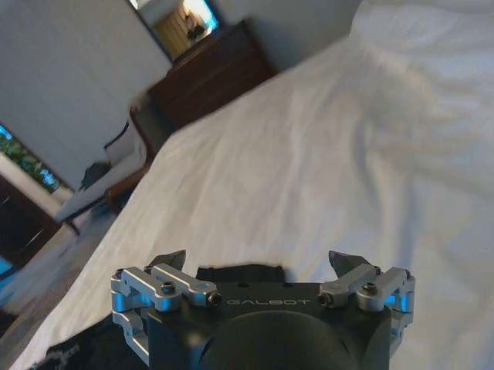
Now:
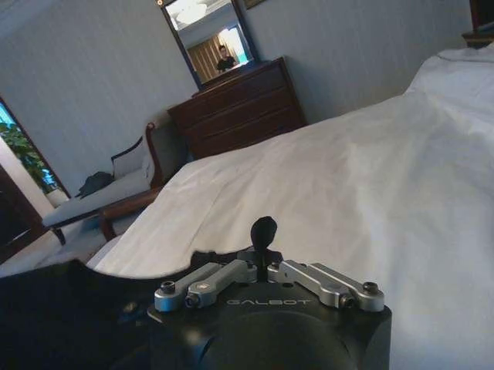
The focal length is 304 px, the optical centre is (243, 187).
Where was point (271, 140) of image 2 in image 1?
[238, 101]
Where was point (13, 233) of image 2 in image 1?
[30, 234]
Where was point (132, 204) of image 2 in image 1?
[131, 180]
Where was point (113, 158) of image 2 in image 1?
[105, 147]
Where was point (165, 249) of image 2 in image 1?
[161, 199]
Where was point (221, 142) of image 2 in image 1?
[202, 112]
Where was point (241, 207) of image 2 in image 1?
[213, 158]
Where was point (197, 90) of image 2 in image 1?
[170, 67]
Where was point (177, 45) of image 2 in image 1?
[143, 25]
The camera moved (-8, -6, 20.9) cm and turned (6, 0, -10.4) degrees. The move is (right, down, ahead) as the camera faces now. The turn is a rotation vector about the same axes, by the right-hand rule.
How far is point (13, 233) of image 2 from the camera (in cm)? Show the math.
In image 1: (30, 234)
Lens distortion: small
Corrected for the turn = (30, 234) rotated by (-6, 0, 10.4) degrees = (19, 227)
Parallax in x = 19 - 13 = 6 px, too small to triangulate
Depth ≈ 408.4 cm
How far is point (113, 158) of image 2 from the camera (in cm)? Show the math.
In image 1: (105, 147)
Lens distortion: small
Corrected for the turn = (105, 147) rotated by (-6, 0, 10.4) degrees = (113, 155)
Parallax in y = 155 - 158 = -3 px, too small to triangulate
Depth ≈ 366.3 cm
